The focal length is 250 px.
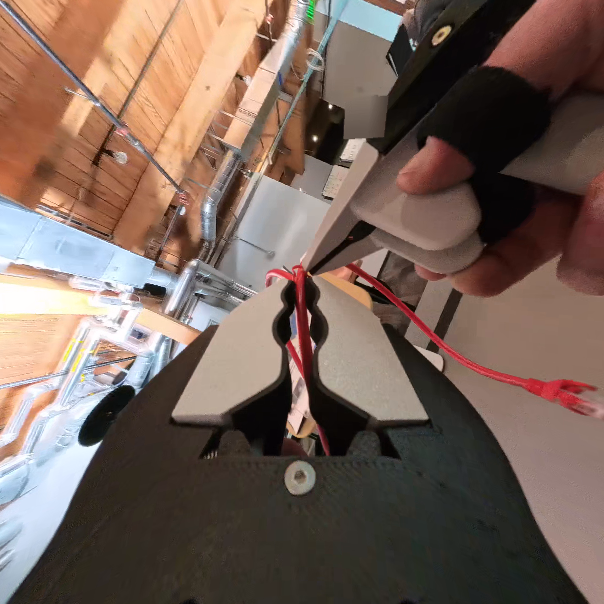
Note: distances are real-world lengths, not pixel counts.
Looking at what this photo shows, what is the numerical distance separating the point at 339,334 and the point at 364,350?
0.035ft

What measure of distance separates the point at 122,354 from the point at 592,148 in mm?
4579

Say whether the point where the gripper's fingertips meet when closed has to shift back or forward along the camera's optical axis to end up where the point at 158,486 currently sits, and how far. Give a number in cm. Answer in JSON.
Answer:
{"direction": "back", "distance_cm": 9.5}

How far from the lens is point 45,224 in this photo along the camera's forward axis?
1498mm

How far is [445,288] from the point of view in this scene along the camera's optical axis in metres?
0.57

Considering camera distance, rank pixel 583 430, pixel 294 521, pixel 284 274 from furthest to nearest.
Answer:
pixel 583 430, pixel 284 274, pixel 294 521

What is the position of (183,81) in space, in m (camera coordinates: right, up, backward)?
(-1.398, 2.601, -2.983)

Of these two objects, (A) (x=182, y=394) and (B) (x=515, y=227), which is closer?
(A) (x=182, y=394)

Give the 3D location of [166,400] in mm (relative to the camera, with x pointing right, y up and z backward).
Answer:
(-36, -26, -67)

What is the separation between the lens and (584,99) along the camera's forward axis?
7.5cm

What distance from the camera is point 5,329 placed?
2.36 metres

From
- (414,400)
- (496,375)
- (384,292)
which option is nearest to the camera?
(414,400)

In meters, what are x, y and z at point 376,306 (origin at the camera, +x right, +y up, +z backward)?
(1.180, -0.072, -4.018)

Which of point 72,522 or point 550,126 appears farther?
point 550,126

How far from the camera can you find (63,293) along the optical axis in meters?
2.11

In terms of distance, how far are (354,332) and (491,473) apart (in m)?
0.05

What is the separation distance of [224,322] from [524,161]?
0.390ft

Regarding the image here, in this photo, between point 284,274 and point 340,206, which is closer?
point 340,206

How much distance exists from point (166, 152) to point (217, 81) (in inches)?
42.27

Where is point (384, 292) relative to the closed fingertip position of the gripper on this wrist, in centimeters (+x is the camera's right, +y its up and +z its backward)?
(6.4, -0.4, -5.3)

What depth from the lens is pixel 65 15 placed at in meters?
1.79

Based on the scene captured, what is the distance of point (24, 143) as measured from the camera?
173.7cm

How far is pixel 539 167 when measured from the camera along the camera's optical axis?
0.09 metres

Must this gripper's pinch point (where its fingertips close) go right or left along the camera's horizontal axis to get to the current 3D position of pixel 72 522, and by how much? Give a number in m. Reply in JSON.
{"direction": "left", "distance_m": 0.042}

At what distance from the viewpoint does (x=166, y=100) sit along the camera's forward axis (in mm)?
2888

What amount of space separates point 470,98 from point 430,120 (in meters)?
0.01

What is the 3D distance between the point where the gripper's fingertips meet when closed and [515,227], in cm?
9.8
